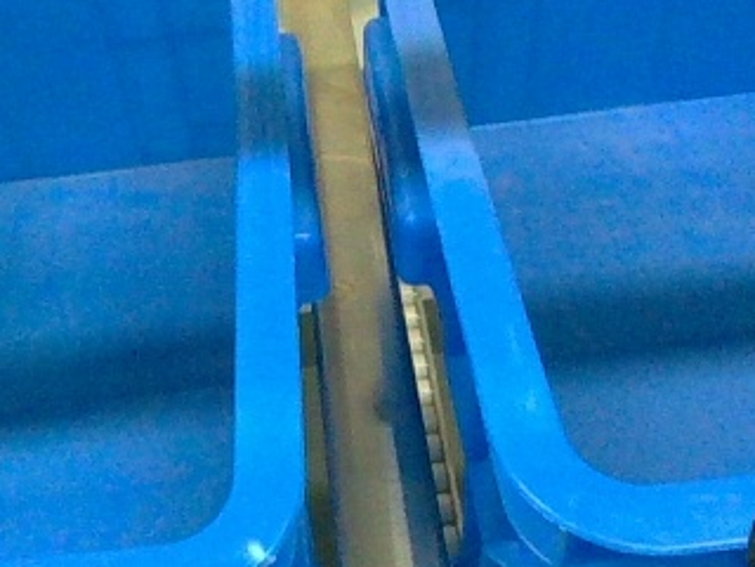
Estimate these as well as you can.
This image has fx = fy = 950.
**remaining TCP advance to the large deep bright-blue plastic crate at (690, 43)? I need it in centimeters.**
The large deep bright-blue plastic crate at (690, 43) is 39.7 centimeters ahead.

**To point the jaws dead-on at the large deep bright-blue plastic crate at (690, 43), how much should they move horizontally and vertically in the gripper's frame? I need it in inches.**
The alignment correction needed for the large deep bright-blue plastic crate at (690, 43) in the gripper frame is 7.5 inches right and 1.9 inches down.

